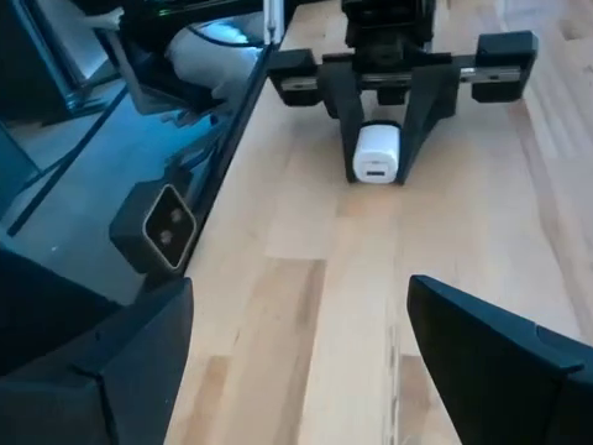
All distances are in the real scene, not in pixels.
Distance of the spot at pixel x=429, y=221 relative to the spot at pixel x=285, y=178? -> about 11 cm
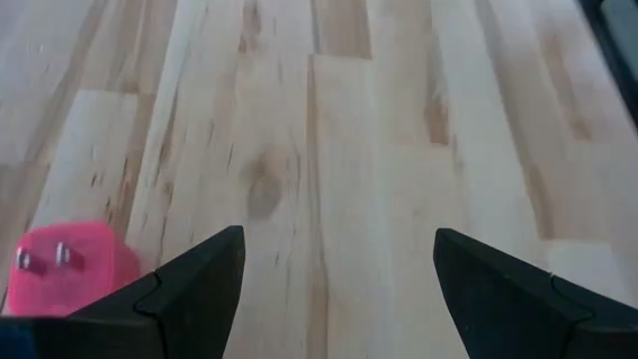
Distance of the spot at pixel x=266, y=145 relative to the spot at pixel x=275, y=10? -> about 11 cm
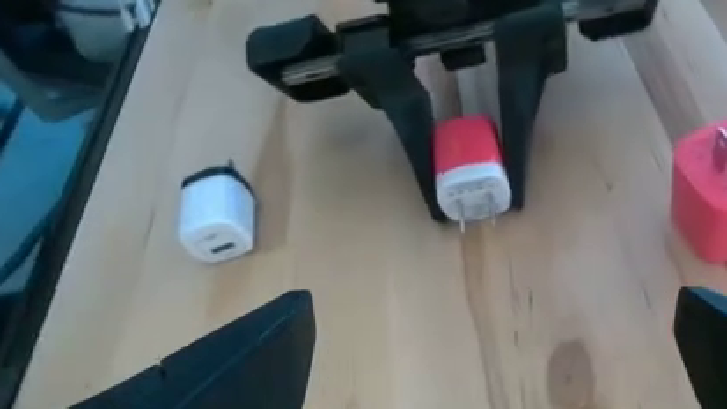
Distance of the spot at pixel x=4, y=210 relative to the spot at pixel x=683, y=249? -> about 214 cm
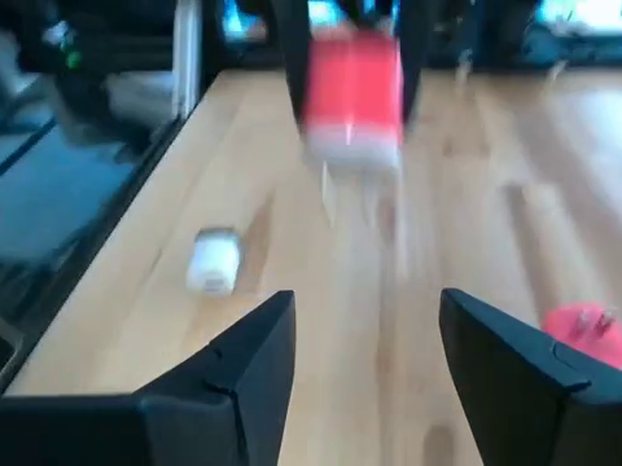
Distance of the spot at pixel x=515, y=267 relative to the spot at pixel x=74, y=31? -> about 65 cm
